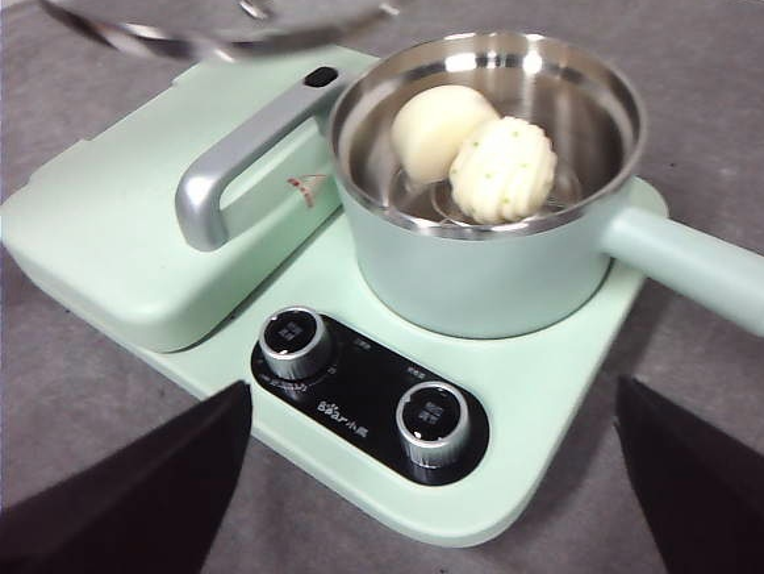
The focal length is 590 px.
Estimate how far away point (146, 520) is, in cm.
8.6
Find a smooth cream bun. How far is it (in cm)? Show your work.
Location: (441, 129)
Opposite edges: (401, 167), (471, 88)
Apparent span = √((471 − 401)² + (167 − 88)²) = 106 px
Physical span ≈ 6.0 cm
Distance from the camera = focal length × physical span ÷ apparent span = 590 × 6.0 ÷ 106 = 33.4 cm
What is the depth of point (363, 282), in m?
0.34
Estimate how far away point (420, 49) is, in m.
0.34
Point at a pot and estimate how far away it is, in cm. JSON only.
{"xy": [501, 271], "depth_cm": 27.3}
